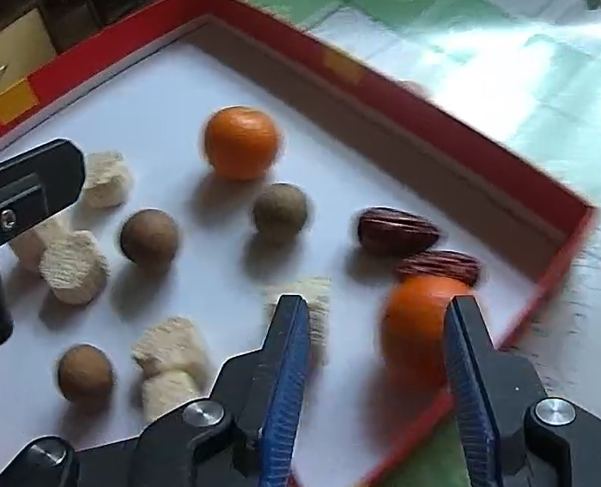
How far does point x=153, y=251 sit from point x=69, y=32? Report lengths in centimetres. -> The distance is about 186.6 centimetres.
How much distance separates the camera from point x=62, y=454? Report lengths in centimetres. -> It's about 7.2 centimetres away.
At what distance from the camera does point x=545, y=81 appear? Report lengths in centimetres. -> About 25.3 centimetres from the camera.
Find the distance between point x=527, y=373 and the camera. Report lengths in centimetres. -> The camera is 8.6 centimetres from point x=527, y=373.
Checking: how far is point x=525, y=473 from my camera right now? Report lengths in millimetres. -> Somewhere near 68 millimetres.
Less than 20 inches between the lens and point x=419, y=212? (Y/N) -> Y
